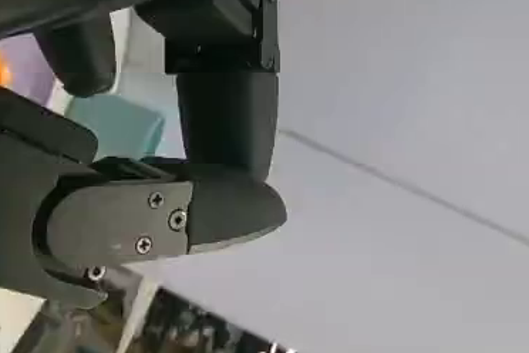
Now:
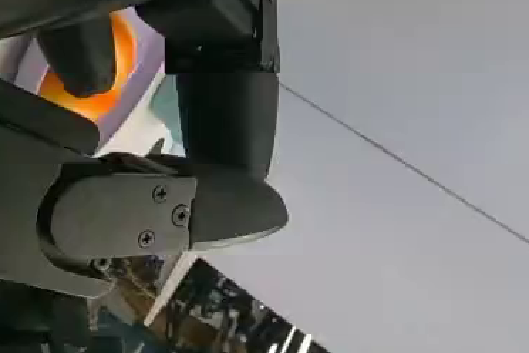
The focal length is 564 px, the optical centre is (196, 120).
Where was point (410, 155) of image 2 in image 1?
[334, 141]
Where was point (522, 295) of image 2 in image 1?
[465, 262]
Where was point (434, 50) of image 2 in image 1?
[337, 33]
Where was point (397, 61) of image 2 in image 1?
[304, 50]
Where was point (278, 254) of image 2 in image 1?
[226, 262]
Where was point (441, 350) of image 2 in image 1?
[401, 331]
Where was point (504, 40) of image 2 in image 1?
[400, 14]
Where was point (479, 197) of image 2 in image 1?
[407, 171]
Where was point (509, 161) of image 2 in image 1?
[428, 132]
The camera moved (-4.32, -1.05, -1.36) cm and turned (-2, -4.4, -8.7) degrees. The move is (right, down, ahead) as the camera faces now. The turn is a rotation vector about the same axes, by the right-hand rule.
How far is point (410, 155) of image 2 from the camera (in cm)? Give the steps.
In image 1: (334, 141)
Lens distortion: small
Corrected for the turn = (334, 141) rotated by (2, 4.4, 8.7) degrees = (377, 146)
Parallax in x = 377 - 410 = -33 px
Pixels from centre = 377 - 196 = 181 px
Depth = (focal length * move right - pixels from centre * move ahead) / parallax = (564 * (-4.32) - 181 * (-1.36)) / (-33) = (-2436.48 - (-246.16)) / (-33) = -2190.32 / (-33) = 66.4 cm
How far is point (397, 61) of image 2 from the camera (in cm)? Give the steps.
In image 1: (304, 50)
Lens distortion: small
Corrected for the turn = (304, 50) rotated by (2, 4.4, 8.7) degrees = (361, 49)
Parallax in x = 361 - 397 = -36 px
Pixels from centre = 361 - 196 = 165 px
Depth = (focal length * move right - pixels from centre * move ahead) / parallax = (564 * (-4.32) - 165 * (-1.36)) / (-36) = (-2436.48 - (-224.4)) / (-36) = -2212.08 / (-36) = 61.4 cm
